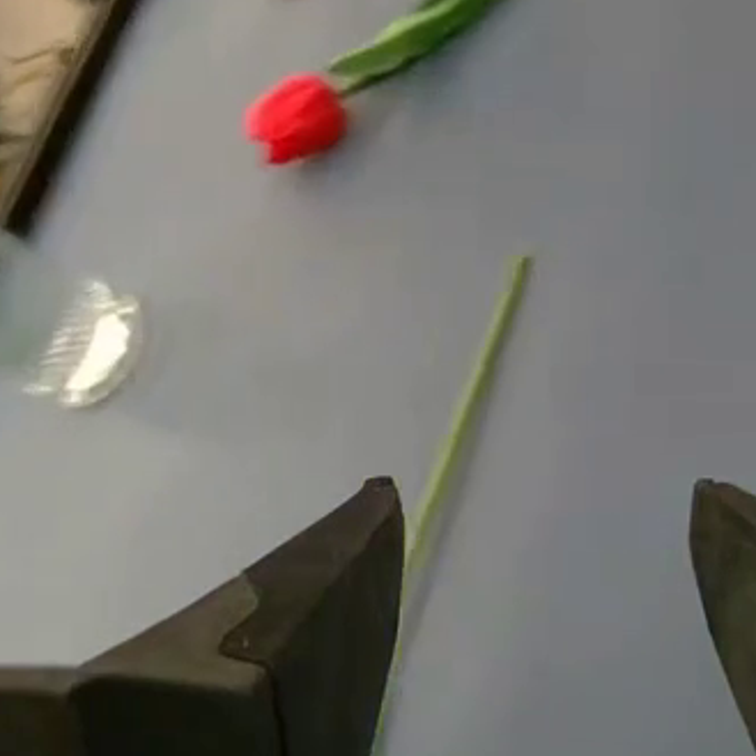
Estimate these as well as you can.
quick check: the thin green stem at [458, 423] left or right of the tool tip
Left
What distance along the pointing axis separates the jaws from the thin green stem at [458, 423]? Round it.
About 16 cm
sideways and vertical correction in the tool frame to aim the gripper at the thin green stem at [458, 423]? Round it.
Left 2 cm, down 5 cm
